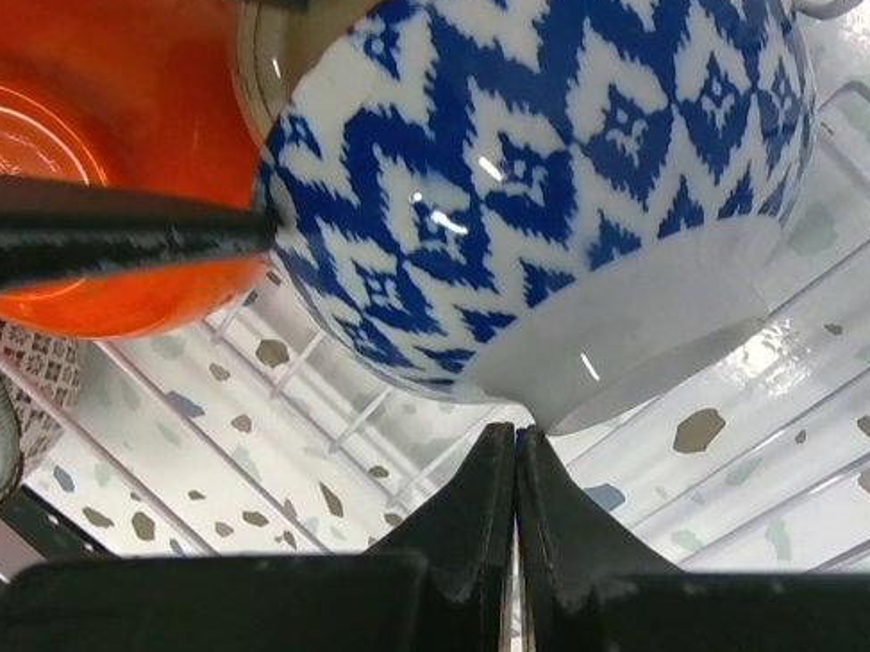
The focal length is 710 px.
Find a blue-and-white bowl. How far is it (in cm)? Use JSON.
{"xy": [529, 179], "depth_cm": 10.0}
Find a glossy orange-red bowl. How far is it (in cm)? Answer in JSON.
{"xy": [84, 66], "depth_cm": 15.5}
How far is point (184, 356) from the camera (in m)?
0.30
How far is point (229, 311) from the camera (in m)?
0.28
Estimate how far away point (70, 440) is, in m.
0.34
